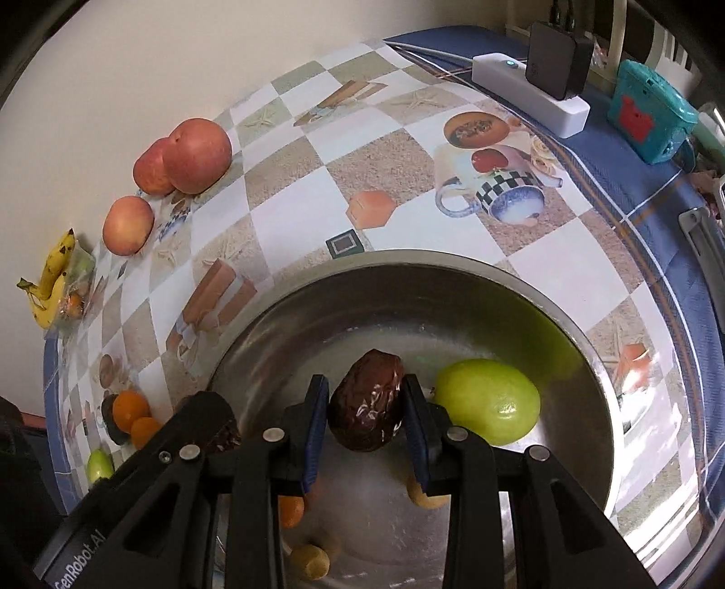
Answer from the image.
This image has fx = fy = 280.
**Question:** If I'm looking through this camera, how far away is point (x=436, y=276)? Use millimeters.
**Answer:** 124mm.

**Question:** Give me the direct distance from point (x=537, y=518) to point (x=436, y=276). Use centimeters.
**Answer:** 10.5cm.

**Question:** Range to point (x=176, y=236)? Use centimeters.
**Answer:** 22.2cm.

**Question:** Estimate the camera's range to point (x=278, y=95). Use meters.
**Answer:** 0.250m.

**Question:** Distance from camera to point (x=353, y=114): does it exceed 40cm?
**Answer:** No.

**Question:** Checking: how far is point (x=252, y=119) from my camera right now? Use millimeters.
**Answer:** 253mm.

